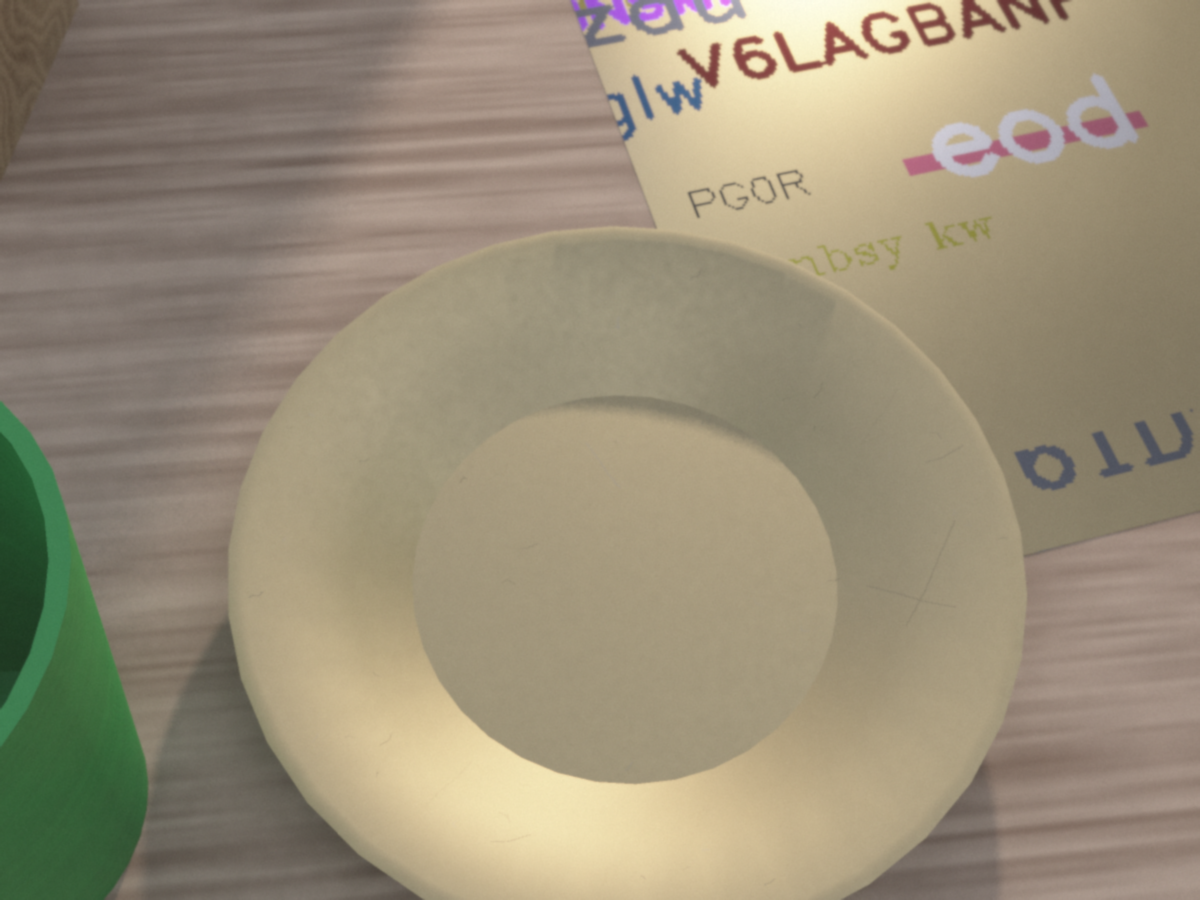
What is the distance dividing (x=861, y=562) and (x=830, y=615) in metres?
0.013

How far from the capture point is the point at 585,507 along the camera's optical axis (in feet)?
1.012

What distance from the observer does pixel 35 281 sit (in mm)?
339

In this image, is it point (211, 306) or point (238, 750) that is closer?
point (238, 750)

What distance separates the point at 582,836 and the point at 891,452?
10.3 centimetres

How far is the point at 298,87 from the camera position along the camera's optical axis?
37.0 centimetres

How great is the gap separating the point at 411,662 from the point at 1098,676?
13.9 cm

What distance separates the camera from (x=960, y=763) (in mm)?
266

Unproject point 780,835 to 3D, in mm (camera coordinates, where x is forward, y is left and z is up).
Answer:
(266, -33, -70)

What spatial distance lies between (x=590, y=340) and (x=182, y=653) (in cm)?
10.8

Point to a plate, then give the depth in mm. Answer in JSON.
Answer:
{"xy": [626, 578], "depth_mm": 301}

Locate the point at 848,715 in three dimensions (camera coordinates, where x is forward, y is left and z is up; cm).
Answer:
(28.2, -4.8, -5.1)

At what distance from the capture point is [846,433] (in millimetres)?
312

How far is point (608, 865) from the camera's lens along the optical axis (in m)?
0.262

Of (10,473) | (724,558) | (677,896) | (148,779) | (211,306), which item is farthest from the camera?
(211,306)

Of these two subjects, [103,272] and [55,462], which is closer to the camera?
[55,462]

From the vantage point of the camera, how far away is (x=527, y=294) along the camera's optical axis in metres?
0.321

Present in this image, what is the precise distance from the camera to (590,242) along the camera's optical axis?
1.061 feet
